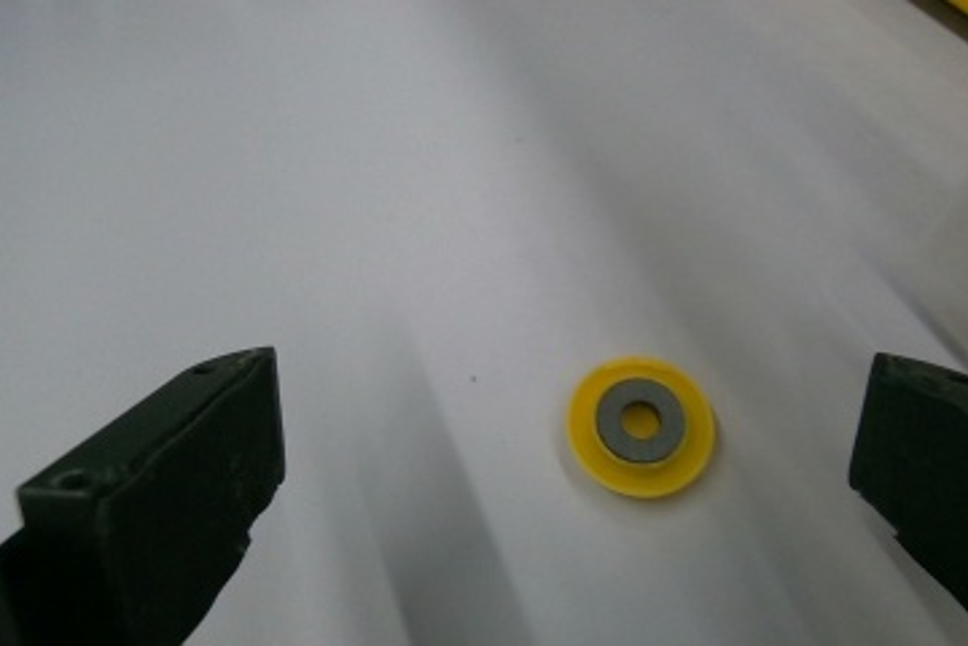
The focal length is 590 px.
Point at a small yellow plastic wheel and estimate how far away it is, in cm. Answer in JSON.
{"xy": [641, 415], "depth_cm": 12.0}
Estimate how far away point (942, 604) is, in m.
0.104
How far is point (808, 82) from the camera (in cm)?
16.6
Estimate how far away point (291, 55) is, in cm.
19.1
